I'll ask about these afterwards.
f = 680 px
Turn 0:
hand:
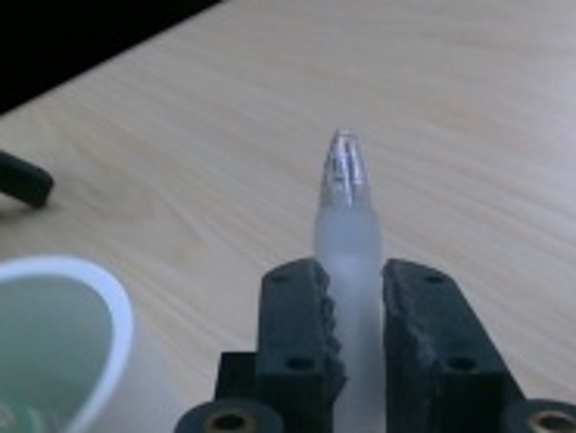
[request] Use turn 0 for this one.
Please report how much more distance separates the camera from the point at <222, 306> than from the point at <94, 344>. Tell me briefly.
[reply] About 10.6 cm further away.
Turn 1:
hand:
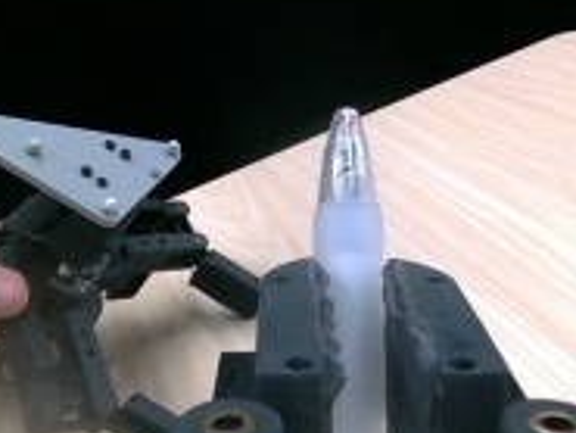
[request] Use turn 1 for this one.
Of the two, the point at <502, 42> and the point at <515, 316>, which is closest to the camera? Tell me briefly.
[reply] the point at <515, 316>
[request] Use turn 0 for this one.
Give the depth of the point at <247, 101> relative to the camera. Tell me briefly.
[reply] The camera is 46.5 cm from the point at <247, 101>.
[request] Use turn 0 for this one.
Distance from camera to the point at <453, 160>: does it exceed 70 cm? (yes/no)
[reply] no
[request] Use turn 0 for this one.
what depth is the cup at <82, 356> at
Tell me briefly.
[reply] Somewhere near 20.6 cm.
